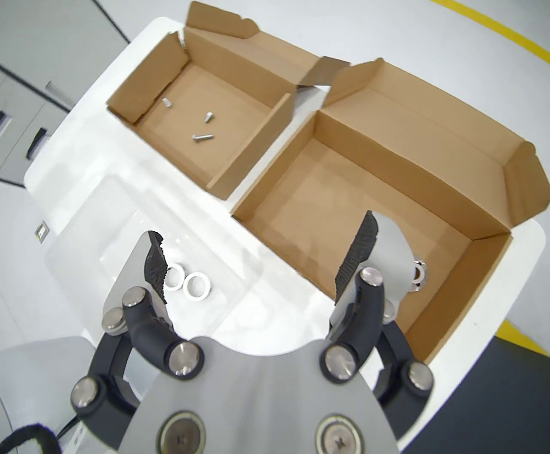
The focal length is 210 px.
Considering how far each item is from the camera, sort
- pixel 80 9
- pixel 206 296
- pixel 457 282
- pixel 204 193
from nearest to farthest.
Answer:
pixel 457 282 → pixel 206 296 → pixel 204 193 → pixel 80 9

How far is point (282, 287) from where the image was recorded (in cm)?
34.0

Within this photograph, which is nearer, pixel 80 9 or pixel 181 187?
pixel 181 187

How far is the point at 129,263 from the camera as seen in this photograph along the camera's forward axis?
3.64 inches

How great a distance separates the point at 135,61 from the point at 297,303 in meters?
0.69

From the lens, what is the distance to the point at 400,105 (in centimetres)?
38.8

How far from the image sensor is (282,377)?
0.05 m

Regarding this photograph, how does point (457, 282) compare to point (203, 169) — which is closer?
point (457, 282)

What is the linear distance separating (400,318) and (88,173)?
0.69 meters

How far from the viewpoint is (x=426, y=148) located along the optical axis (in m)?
0.30

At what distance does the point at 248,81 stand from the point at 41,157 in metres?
0.59

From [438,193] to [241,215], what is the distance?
292mm

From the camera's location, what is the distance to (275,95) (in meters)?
0.38

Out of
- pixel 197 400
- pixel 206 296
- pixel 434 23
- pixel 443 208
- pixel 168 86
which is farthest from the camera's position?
pixel 434 23

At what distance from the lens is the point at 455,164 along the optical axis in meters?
0.29

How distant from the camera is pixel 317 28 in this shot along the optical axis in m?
1.14

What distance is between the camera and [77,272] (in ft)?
1.26

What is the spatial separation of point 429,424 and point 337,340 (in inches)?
15.39

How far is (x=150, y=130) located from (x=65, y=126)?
0.29 meters

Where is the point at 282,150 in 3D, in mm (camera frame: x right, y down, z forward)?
(26, -103, 309)

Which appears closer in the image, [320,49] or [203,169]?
[203,169]

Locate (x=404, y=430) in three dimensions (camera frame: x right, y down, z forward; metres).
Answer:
(0.041, 0.061, 0.053)

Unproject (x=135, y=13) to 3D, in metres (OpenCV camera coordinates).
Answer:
(-1.015, -1.631, 1.490)
